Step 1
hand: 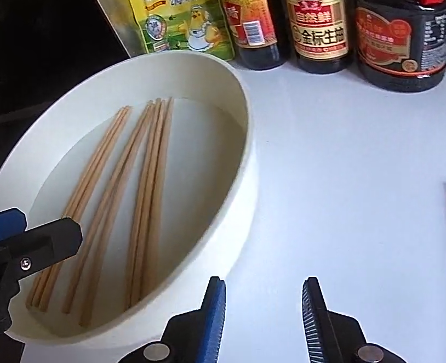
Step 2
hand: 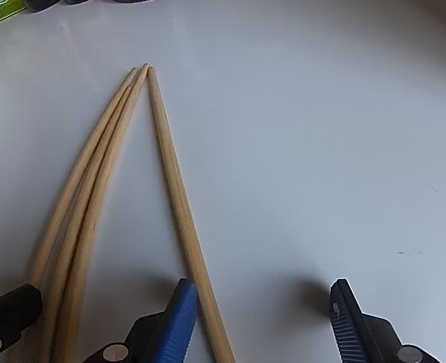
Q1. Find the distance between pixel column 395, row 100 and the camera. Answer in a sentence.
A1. Its depth is about 16.7 cm.

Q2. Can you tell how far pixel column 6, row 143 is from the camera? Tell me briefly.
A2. Around 20.2 cm.

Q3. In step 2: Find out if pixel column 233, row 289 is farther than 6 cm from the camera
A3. Yes.

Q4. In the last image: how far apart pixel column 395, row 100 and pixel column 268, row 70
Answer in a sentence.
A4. I'd say 7.6 cm.

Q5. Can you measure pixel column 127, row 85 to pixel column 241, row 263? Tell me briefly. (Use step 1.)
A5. About 23.5 cm, straight-line.

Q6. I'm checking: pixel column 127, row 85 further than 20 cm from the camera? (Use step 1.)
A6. Yes.

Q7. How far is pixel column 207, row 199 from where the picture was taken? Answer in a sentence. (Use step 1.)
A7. I'd say 26.6 cm.

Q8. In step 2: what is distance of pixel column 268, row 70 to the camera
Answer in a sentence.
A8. The camera is 19.2 cm from pixel column 268, row 70.

